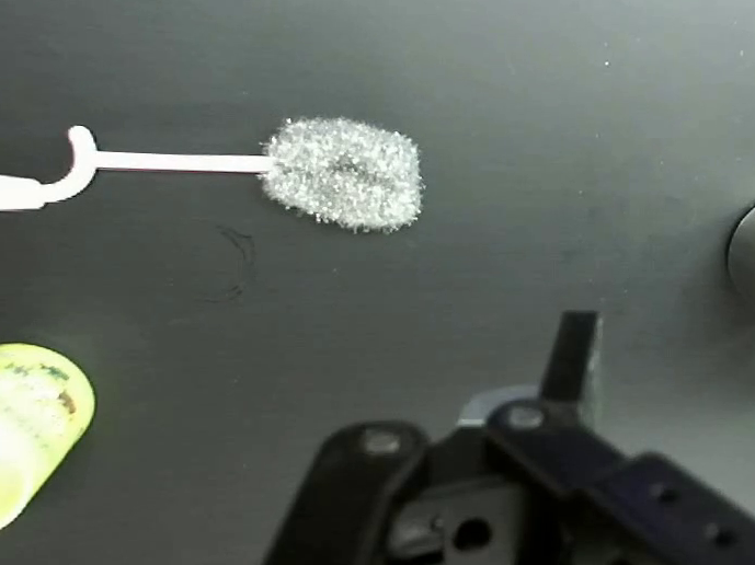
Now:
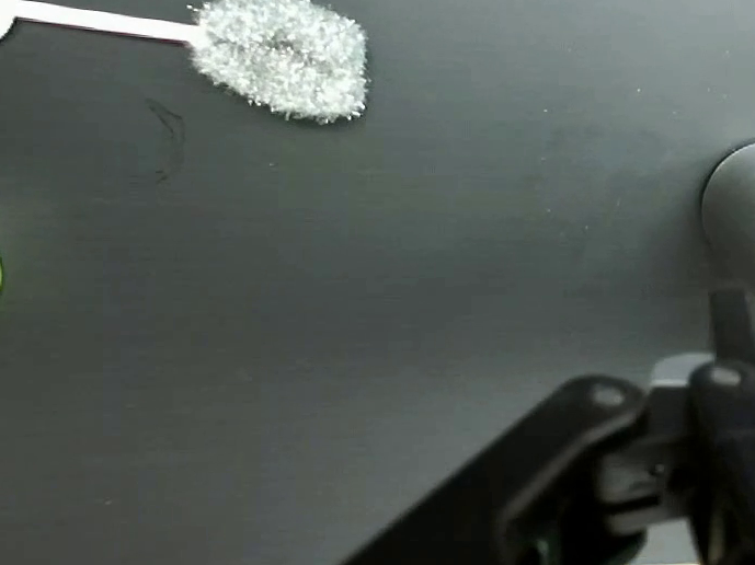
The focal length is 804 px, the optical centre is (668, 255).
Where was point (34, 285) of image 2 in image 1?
[126, 405]
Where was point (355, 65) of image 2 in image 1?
[412, 176]
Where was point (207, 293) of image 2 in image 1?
[284, 394]
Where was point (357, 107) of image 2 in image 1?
[416, 213]
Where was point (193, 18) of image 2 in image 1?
[262, 151]
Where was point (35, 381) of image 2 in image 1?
[131, 494]
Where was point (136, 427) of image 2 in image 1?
[227, 524]
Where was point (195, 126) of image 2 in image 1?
[264, 244]
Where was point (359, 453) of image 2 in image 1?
hidden
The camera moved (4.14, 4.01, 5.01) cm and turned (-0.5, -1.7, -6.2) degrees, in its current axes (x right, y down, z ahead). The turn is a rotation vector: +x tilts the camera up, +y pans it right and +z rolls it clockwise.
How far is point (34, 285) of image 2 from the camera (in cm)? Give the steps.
In image 1: (126, 405)
Lens distortion: small
With the camera's turn undone = (126, 405) rotated by (0.5, 1.7, 6.2) degrees = (148, 338)
Parallax in x = 148 − 34 = 114 px
Pixels from centre = 148 − 668 = -520 px
Depth = (focal length × move right − pixels from centre × move ahead) / parallax = (804 × 4.14 − (-520) × 5.01) / 114 = (3328.56 − (-2605.2)) / 114 = 5933.76 / 114 = 52.1 cm
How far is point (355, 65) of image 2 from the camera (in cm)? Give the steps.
In image 1: (412, 176)
Lens distortion: small
With the camera's turn undone = (412, 176) rotated by (0.5, 1.7, 6.2) degrees = (448, 144)
Parallax in x = 448 − 355 = 93 px
Pixels from centre = 448 − 668 = -220 px
Depth = (focal length × move right − pixels from centre × move ahead) / parallax = (804 × 4.14 − (-220) × 5.01) / 93 = (3328.56 − (-1102.2)) / 93 = 4430.76 / 93 = 47.6 cm
